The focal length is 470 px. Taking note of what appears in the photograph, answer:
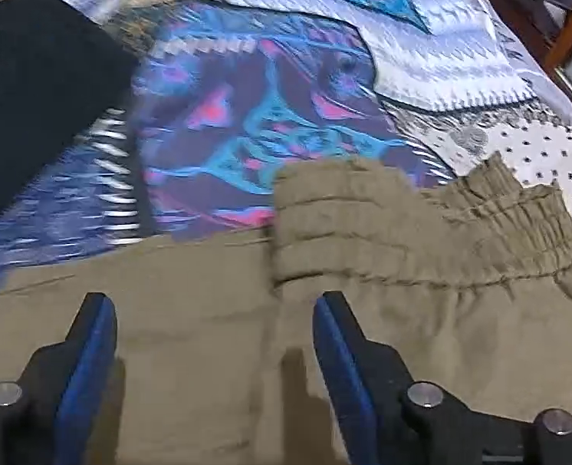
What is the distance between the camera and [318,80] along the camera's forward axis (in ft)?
1.065

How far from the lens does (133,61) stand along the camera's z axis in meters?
0.316

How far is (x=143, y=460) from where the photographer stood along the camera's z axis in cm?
14.2

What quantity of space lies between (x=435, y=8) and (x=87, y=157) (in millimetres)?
439

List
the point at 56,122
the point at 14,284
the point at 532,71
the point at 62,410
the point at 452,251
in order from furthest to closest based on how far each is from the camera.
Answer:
1. the point at 532,71
2. the point at 56,122
3. the point at 452,251
4. the point at 14,284
5. the point at 62,410

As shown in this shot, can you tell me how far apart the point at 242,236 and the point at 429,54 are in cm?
36.6

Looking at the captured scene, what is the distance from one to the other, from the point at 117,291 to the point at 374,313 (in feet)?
0.319

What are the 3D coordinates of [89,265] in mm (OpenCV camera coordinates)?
(-80, 15, 182)

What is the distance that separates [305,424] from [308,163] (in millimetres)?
101

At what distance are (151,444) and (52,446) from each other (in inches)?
3.46

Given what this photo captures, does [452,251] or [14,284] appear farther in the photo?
[452,251]

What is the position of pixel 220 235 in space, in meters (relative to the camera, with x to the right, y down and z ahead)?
(-0.026, 0.001, 0.184)

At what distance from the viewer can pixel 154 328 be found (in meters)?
0.170

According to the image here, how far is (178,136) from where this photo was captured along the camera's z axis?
0.263 m

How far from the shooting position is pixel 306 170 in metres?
0.189

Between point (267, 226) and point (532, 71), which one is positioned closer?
point (267, 226)

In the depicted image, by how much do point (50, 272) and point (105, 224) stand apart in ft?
0.161

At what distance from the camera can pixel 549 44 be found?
152.0 cm

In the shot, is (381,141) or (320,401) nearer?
(320,401)

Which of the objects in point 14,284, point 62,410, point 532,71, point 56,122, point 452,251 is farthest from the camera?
point 532,71

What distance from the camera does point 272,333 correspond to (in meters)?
0.173

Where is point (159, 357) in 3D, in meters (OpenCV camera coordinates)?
(-0.045, 0.047, 0.165)

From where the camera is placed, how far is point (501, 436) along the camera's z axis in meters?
0.075
